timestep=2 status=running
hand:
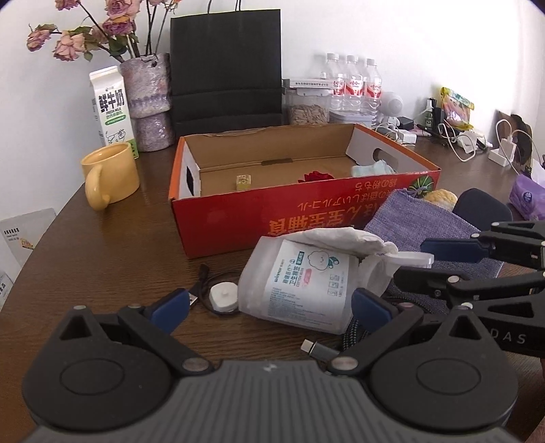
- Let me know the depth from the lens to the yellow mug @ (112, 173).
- Its depth is about 33.3 centimetres.
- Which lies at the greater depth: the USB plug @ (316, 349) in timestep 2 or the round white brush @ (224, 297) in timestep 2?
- The round white brush is farther.
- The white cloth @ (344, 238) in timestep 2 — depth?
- The depth is 17.5 centimetres.
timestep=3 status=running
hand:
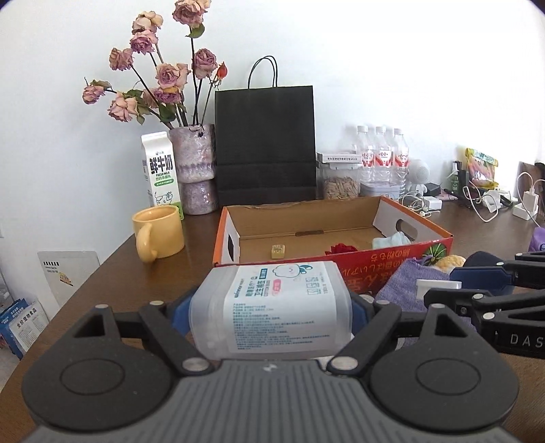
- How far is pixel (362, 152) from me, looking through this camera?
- It's 68.5 centimetres away.
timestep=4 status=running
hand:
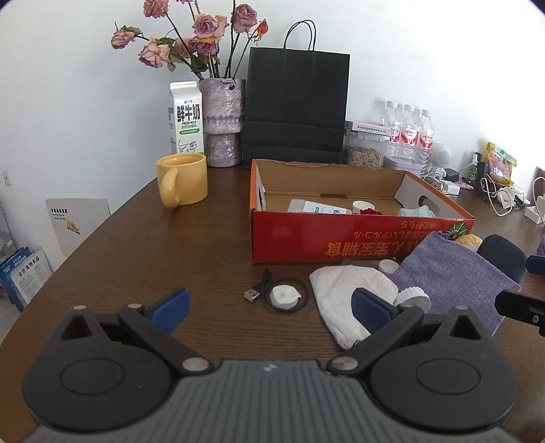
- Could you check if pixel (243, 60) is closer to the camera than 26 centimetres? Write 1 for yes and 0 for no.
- 0
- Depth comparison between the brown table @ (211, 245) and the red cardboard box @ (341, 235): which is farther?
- Looks like the brown table.
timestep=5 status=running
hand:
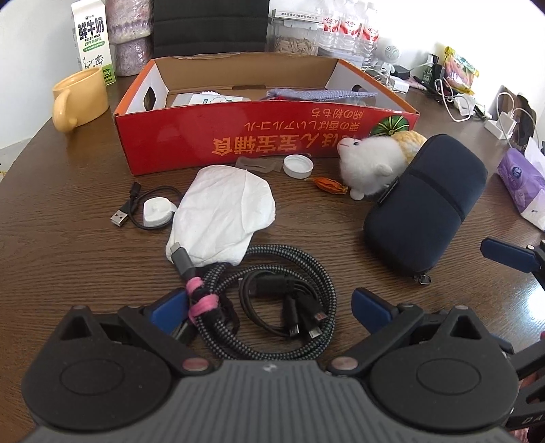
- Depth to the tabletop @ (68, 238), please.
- Roughly 17.7 centimetres from the viewpoint.
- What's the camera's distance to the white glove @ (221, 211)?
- The white glove @ (221, 211) sits about 19.2 centimetres away.
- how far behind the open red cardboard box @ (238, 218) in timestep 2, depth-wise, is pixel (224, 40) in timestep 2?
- 21.2 centimetres farther.
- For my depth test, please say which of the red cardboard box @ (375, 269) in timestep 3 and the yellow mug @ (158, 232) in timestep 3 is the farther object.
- The yellow mug, by depth.
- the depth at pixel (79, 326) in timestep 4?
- That's 6.9 centimetres.
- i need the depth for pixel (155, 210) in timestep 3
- It's about 48.6 centimetres away.
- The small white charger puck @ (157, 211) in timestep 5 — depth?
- Looks like 19.3 centimetres.
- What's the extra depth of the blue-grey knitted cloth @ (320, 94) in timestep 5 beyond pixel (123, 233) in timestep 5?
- The blue-grey knitted cloth @ (320, 94) in timestep 5 sits 7.3 centimetres further back.
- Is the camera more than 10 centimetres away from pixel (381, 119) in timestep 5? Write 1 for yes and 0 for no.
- 1
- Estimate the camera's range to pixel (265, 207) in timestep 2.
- Around 23.6 centimetres.
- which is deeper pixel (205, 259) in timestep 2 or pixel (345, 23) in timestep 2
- Farther: pixel (345, 23) in timestep 2
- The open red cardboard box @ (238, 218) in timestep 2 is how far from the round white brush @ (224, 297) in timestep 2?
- 7.4 centimetres
